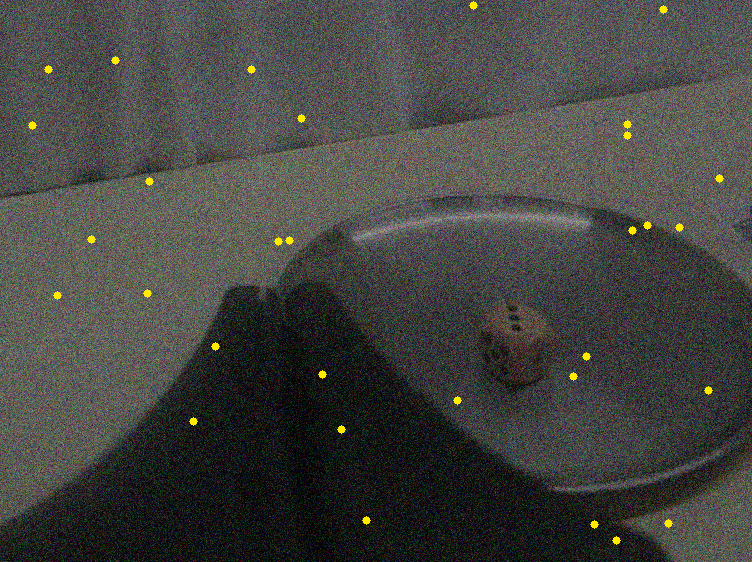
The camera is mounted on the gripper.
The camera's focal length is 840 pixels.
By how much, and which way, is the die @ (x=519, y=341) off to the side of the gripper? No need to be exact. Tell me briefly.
0.11 m right.
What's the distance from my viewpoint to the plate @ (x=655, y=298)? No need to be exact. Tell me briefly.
Close to 0.46 m.
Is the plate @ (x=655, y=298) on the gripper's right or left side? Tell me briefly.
I'd say right.
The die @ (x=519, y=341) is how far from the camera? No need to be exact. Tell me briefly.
Depth: 0.40 m.
